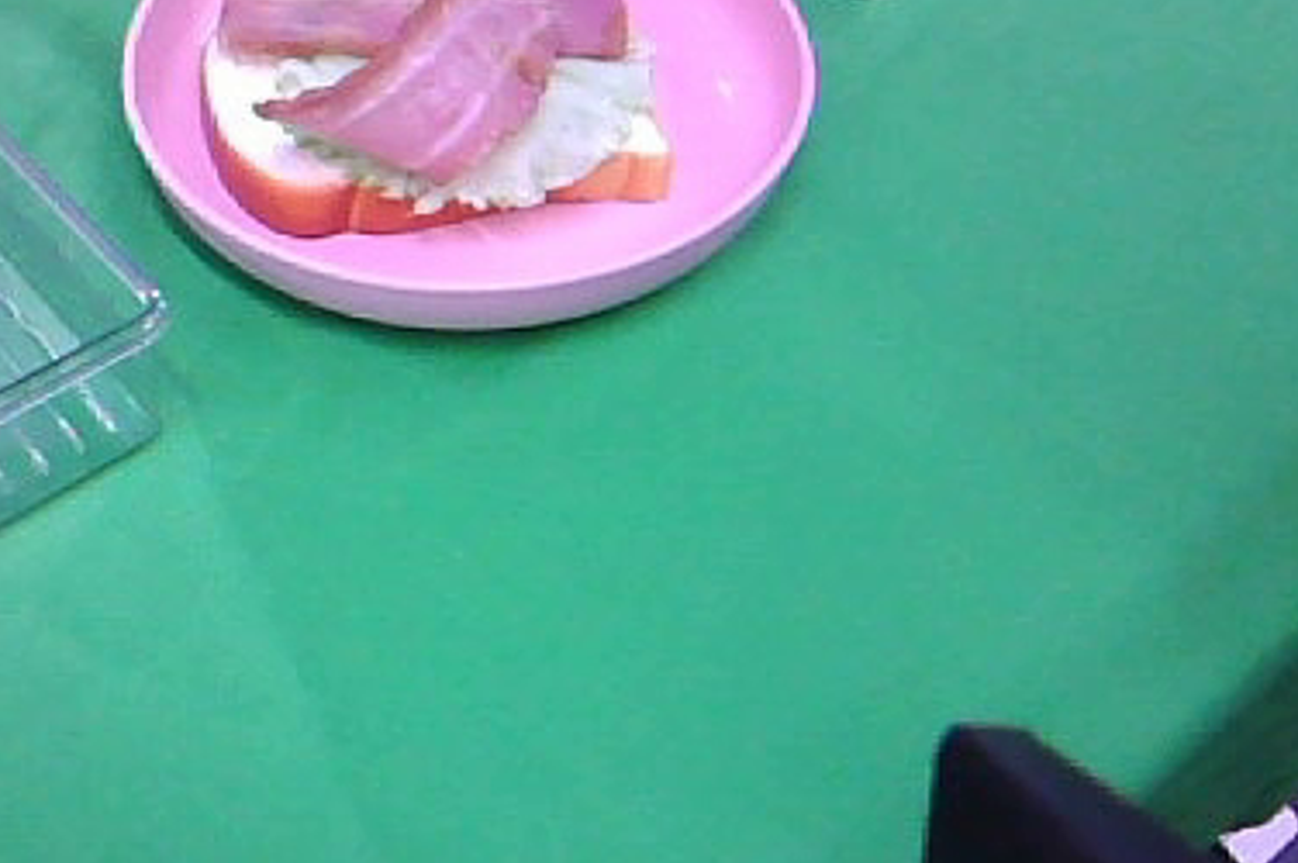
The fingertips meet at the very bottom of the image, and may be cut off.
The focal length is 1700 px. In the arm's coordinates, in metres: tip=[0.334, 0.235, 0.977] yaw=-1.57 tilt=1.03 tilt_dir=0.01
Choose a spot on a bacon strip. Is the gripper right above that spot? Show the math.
Bacon strip: pixel (460, 77)
Spot straight below the gripper: below the image
Error right in the image ≈ 0.011 m
Error up in the image ≈ 0.336 m
Image right, in the arm's axes = (cos(yaw), sin(yaw)) = (cos(-1.57), sin(-1.57)) = (0.001, -1.000)
Image up, in the arm's axes = (-sin(yaw), cos(yaw)) = (1.000, 0.001)
Move = error right * image right + error up * image up = 0.011 * (0.001, -1.000) + 0.336 * (1.000, 0.001) = (0.336, -0.011) m
Target = tip + move = (0.334, 0.235) + (0.336, -0.011) = (0.670, 0.224) m
Distance to move = sqrt(0.336^2 + (-0.011)^2) = 0.336 m
Lined up (within 0.02 m)? 0.336 >= 0.02, so no
